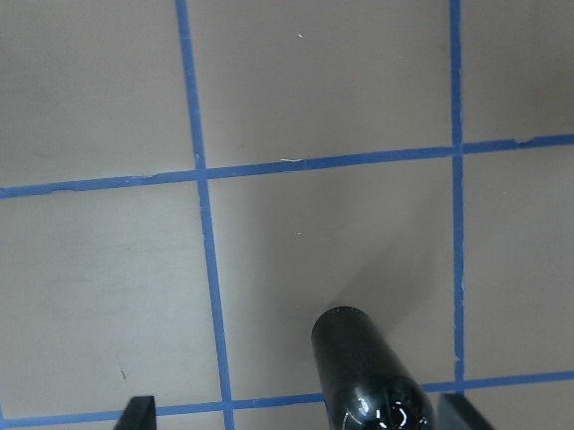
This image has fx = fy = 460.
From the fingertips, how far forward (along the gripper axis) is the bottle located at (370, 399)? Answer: About 139 millimeters.
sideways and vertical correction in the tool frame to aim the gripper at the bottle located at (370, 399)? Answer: 62 millimeters to the right, then 63 millimeters down.
